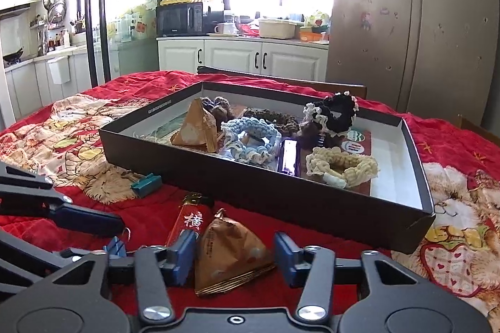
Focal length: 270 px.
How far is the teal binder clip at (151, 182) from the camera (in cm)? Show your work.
True size ≈ 2.8 cm
Edge pixels: (134, 192), (161, 177)
Size in pixels = √((161 − 134)² + (192 − 177)²) = 31 px
Depth = focal length × true size ÷ size in pixels = 270 × 2.8 ÷ 31 = 24.4 cm
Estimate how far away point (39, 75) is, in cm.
260.7
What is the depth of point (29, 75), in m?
2.563
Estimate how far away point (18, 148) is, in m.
0.304
